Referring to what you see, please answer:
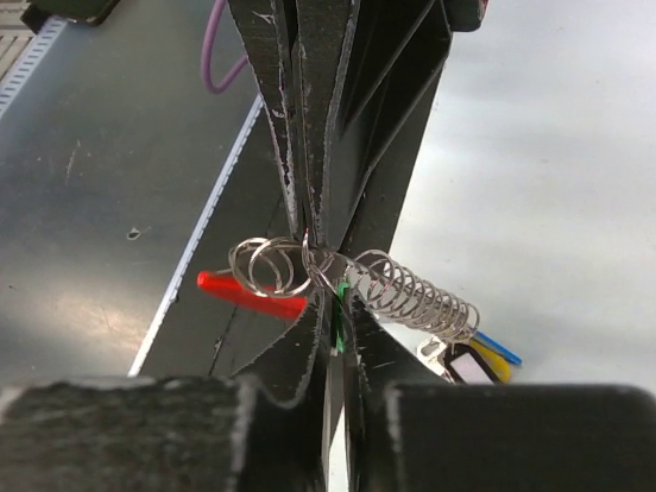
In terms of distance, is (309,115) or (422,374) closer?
(422,374)

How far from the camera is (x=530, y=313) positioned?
300 mm

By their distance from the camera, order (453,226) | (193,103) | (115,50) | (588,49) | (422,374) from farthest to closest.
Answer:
(115,50) → (193,103) → (588,49) → (453,226) → (422,374)

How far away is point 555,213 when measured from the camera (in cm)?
32.4

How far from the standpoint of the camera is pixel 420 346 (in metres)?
0.312

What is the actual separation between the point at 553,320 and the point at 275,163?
0.830 ft

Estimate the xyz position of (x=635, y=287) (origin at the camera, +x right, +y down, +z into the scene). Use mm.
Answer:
(196, 26, 289)

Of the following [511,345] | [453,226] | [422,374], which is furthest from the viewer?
[453,226]

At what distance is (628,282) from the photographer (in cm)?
29.1

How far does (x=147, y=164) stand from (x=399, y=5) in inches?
14.85

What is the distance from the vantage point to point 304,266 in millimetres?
148

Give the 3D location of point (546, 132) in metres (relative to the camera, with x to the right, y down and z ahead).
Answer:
(0.169, -0.088, 0.353)

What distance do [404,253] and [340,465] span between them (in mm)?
151

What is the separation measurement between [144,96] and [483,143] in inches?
14.08

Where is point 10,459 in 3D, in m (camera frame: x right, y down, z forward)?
(-0.022, 0.014, 0.032)

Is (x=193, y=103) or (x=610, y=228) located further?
(x=193, y=103)

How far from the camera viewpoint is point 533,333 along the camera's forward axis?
0.295 metres

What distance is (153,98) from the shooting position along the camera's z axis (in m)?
0.498

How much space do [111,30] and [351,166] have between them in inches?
22.26

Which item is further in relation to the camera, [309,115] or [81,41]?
[81,41]

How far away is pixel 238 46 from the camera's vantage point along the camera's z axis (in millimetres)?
494

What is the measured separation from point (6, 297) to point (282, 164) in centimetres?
41.4

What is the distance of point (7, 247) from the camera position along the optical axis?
0.457 metres
